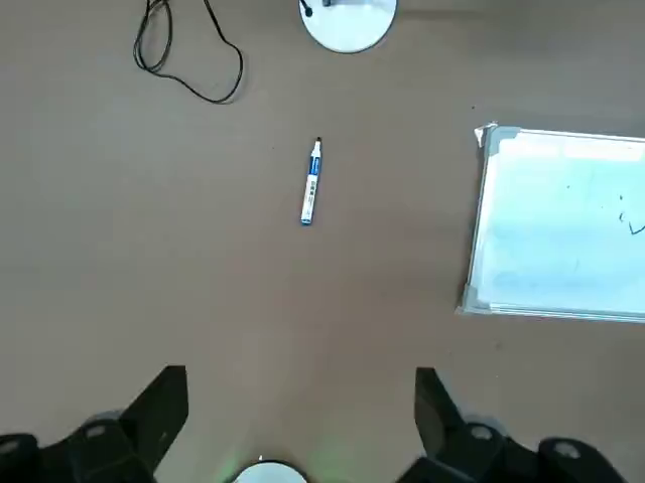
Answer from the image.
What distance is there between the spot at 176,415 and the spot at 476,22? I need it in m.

0.644 meters

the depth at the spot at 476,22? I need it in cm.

56.8 centimeters

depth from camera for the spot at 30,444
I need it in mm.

94 millimeters

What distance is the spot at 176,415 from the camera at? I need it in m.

0.131 meters

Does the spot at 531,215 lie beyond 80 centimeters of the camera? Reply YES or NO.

NO

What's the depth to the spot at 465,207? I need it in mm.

619 millimeters

